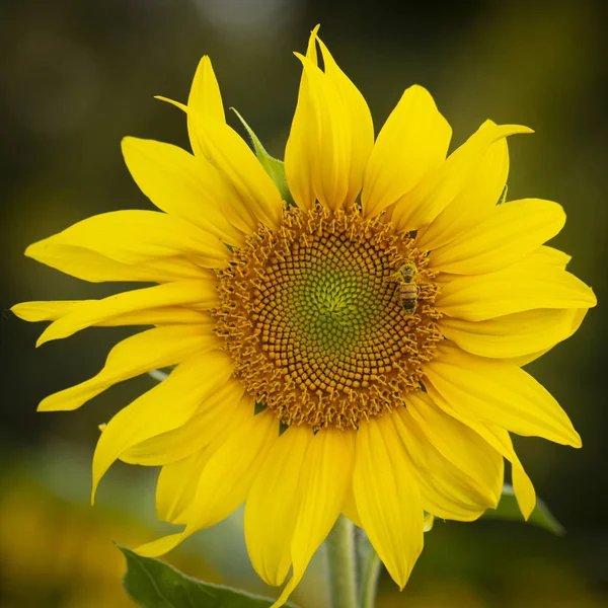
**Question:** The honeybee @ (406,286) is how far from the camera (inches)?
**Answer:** 11.9in

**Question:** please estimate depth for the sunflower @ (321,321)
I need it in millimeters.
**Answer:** 316mm

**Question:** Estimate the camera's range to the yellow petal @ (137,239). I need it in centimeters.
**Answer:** 29.9cm

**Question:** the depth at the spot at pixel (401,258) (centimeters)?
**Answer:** 31.2cm

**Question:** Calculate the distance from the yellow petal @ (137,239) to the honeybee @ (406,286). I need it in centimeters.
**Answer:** 6.6cm

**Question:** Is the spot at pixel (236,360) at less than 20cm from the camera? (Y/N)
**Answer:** N

